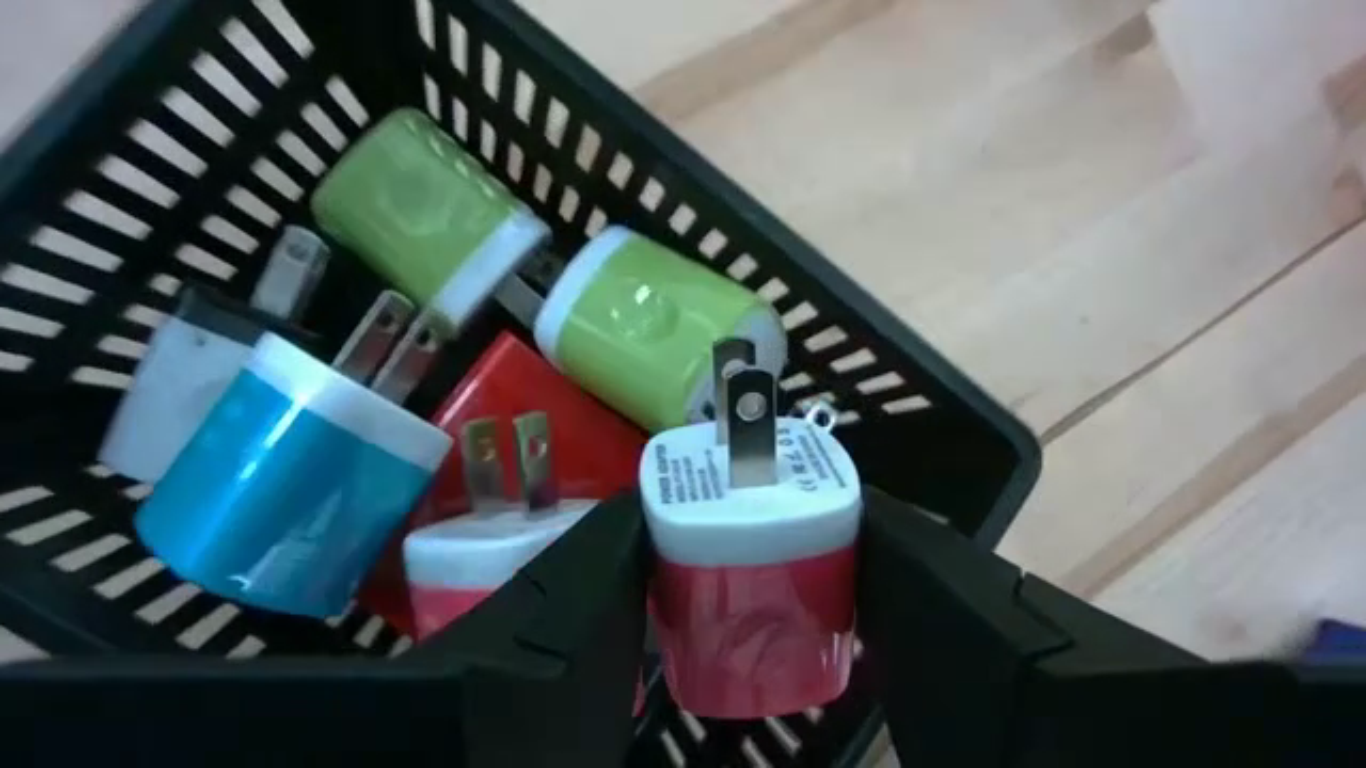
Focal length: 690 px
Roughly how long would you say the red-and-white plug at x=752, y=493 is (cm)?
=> Around 5.3 centimeters
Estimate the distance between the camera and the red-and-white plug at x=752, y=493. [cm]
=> Around 9.2 centimeters
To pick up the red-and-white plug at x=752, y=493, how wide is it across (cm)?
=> Around 2.6 centimeters
